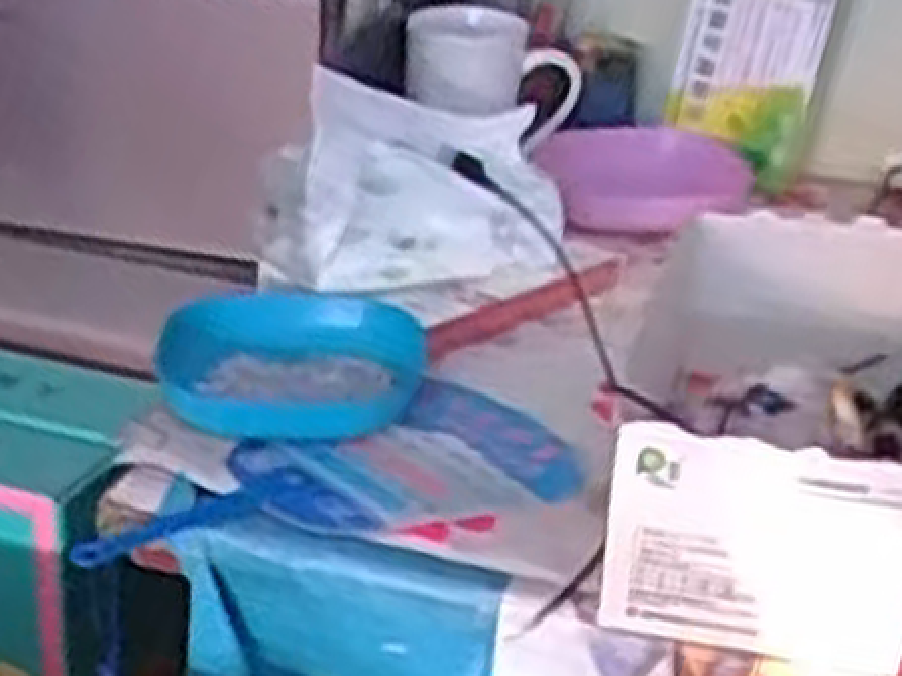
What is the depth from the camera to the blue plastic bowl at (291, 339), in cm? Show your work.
Opposite edges: (154, 363), (428, 363)
Physical size across the view ~ 14.4 cm
Apparent size = 428 - 154 = 274 px
Focal length ~ 1630 px
Depth = focal length * physical size / apparent size = 1630 * 14.4 / 274 = 85.7 cm
